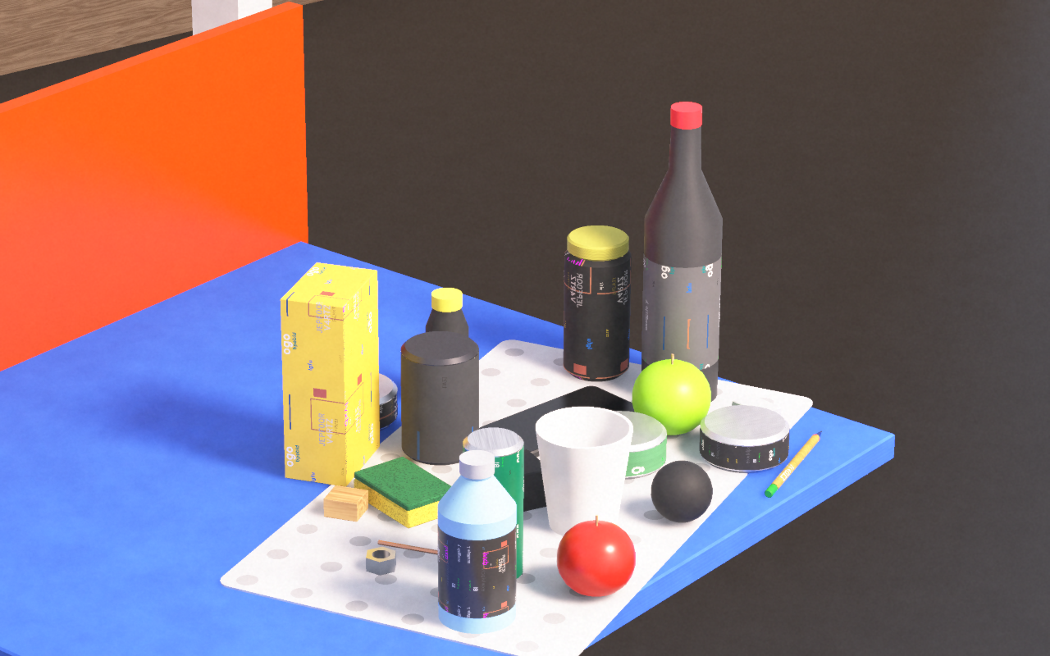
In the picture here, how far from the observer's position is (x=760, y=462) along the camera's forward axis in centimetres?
310.6

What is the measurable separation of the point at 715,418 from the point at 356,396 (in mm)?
346

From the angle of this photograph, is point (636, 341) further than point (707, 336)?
Yes

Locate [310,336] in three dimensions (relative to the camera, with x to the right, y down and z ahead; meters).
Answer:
(-0.197, 0.008, 3.030)

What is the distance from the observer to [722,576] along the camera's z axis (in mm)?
4674

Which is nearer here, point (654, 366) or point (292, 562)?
point (292, 562)

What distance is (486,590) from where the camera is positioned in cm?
281.0

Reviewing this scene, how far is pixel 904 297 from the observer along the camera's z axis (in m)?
5.596

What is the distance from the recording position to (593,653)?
4.468m

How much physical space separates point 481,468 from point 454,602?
0.123m

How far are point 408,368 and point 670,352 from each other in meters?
0.281

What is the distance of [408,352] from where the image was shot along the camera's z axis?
309.6cm

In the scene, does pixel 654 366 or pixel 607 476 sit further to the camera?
pixel 654 366

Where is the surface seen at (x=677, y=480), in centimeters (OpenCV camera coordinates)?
(13.9, 13.9, 298.7)

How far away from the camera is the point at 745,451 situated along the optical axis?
309.9 cm

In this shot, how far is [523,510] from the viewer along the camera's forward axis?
9.959ft

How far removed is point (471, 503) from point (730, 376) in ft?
8.326
